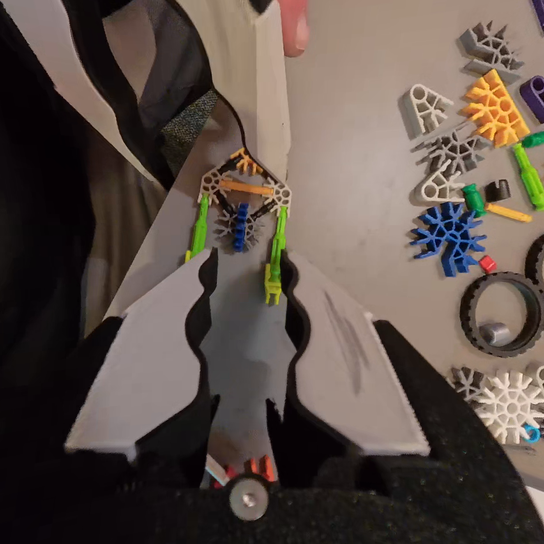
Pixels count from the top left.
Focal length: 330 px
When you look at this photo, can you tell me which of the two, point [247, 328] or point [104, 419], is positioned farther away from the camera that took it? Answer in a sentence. Point [247, 328] sits farther back.
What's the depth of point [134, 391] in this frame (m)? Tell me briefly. 0.070 m or so.
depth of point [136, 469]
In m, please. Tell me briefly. Approximately 0.060 m.
